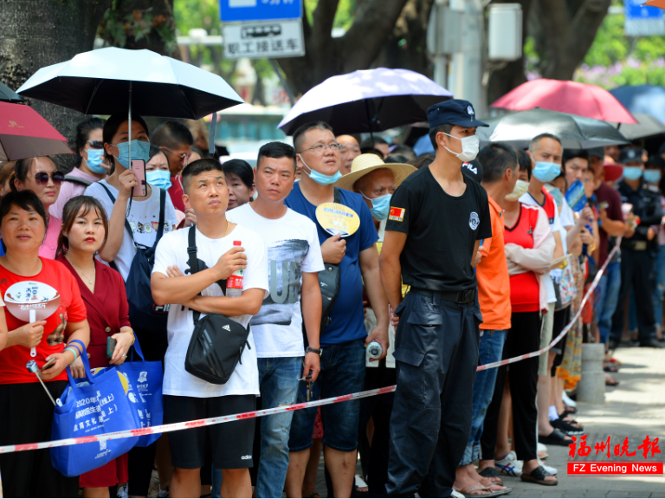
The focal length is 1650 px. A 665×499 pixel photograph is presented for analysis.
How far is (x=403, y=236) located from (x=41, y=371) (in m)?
2.26

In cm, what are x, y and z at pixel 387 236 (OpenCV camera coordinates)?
(31, -8, 928)

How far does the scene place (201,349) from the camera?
807 cm

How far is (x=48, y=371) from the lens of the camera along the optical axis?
26.5ft

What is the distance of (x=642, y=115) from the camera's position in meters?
21.2

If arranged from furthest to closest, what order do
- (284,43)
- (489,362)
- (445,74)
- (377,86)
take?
(445,74)
(284,43)
(377,86)
(489,362)

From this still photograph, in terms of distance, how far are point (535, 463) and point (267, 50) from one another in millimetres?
7396

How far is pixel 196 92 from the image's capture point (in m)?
10.9

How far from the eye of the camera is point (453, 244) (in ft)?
30.4

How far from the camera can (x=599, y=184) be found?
17.6 m

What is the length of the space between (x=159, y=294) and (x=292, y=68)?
12402 millimetres

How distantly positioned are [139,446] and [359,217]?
2.00 metres

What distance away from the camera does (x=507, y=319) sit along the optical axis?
10988mm

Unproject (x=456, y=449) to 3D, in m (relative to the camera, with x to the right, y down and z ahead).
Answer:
(0.71, 1.14, 9.42)

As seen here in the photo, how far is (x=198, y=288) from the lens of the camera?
26.8 ft

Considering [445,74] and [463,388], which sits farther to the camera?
[445,74]

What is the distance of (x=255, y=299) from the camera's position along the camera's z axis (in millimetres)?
8439

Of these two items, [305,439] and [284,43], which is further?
[284,43]

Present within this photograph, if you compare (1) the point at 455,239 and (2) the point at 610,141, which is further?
(2) the point at 610,141

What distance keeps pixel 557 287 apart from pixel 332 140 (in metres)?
3.70

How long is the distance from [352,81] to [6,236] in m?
5.26

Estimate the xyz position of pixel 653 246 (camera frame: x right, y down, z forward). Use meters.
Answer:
(4.24, -0.04, 21.75)

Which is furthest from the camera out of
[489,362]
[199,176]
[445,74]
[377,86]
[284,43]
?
[445,74]
